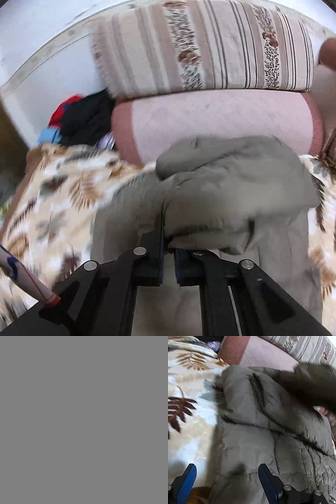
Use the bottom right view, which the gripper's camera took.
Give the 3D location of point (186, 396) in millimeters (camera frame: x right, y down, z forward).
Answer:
(-127, -53, 191)

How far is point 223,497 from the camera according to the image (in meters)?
0.10

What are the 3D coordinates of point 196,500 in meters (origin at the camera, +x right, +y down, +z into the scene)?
(-0.065, 0.101, 0.099)

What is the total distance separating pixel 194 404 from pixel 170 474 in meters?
0.14

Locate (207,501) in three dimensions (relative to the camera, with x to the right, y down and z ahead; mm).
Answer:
(-53, 105, 106)

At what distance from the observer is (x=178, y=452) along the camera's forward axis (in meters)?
0.12

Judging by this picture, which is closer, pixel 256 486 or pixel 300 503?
pixel 300 503

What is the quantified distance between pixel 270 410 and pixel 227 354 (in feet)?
1.31

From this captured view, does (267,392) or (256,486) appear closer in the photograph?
(256,486)

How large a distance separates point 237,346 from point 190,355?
0.22 metres

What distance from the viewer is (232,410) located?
0.18 metres

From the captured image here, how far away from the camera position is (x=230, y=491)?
10.6cm

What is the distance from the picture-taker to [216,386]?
0.910ft

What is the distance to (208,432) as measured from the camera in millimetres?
173

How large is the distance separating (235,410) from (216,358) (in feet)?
1.16

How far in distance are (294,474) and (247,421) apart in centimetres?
13.2

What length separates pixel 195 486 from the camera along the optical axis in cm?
11.1

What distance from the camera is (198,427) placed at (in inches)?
6.54

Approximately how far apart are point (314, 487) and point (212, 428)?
262 millimetres

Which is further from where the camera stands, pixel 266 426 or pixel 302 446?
pixel 302 446

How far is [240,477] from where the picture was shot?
0.405ft

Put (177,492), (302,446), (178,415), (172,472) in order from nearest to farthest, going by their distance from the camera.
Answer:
1. (177,492)
2. (172,472)
3. (178,415)
4. (302,446)

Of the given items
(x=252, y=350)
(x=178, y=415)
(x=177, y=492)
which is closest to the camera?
(x=177, y=492)
